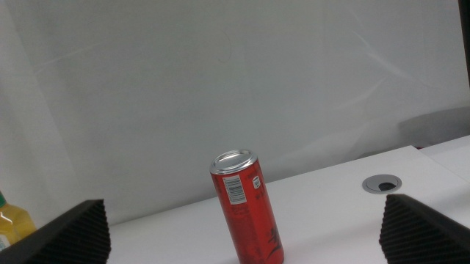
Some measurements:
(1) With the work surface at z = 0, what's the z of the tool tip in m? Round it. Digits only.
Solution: 0.20
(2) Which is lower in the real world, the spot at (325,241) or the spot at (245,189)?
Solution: spot at (325,241)
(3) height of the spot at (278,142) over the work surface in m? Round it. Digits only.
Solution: 0.06
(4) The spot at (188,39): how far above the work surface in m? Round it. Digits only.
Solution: 0.28
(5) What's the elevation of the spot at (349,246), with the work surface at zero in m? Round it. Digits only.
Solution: 0.00
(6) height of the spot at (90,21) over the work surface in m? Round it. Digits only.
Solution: 0.34
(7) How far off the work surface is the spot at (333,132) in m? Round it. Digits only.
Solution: 0.05
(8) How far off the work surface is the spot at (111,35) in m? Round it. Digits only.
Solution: 0.31
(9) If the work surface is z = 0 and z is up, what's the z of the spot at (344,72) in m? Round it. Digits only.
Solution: 0.15
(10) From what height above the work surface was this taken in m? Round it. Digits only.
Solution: 0.27
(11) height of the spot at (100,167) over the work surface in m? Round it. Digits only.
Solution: 0.11
